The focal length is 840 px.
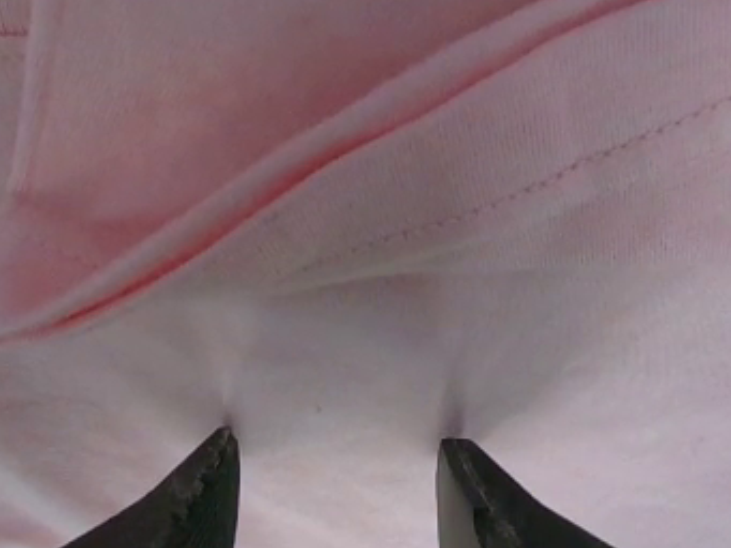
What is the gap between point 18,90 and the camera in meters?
0.107

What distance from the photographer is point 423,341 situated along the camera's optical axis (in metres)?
0.132

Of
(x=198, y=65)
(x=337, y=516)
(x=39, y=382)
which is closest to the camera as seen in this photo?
(x=198, y=65)

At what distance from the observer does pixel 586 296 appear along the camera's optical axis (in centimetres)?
12.8

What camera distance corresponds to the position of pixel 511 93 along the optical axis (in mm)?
106

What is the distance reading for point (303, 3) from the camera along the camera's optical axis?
3.94 inches

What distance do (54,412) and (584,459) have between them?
9.6cm

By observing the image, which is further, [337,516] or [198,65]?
[337,516]

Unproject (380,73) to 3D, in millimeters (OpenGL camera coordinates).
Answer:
(2, 24, -105)

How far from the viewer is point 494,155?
0.111 meters

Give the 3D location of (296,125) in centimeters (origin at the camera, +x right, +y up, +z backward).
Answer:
(-0.9, 1.9, -10.9)

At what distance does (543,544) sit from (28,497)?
0.109 m

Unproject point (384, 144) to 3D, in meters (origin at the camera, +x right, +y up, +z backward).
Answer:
(0.002, 0.016, -0.109)

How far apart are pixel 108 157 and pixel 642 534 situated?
13.0cm

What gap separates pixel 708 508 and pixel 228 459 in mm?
99

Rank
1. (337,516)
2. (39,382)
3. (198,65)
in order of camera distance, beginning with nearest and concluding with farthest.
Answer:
(198,65), (39,382), (337,516)

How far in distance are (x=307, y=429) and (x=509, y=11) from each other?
7.8 cm

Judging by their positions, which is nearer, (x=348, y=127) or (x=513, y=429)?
(x=348, y=127)

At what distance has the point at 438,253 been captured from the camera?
12.0 centimetres

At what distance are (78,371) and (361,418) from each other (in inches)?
1.88

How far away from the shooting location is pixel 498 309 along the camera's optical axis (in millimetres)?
128

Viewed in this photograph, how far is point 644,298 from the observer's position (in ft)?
0.422

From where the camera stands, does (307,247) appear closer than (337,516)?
Yes
